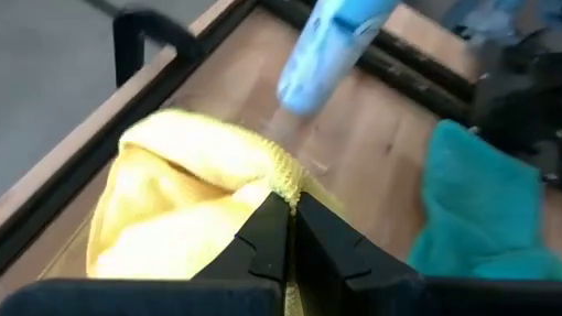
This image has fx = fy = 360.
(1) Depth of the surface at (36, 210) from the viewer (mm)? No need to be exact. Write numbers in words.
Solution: two hundred sixty-four millimetres
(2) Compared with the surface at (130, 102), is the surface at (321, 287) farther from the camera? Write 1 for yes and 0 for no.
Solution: 0
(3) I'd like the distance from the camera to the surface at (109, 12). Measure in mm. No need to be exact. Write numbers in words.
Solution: one thousand four hundred fifty-four millimetres
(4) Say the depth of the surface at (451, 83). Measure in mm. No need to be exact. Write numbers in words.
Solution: four hundred eighty millimetres
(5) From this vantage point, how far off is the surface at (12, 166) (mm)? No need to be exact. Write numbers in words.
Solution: one thousand sixty-three millimetres
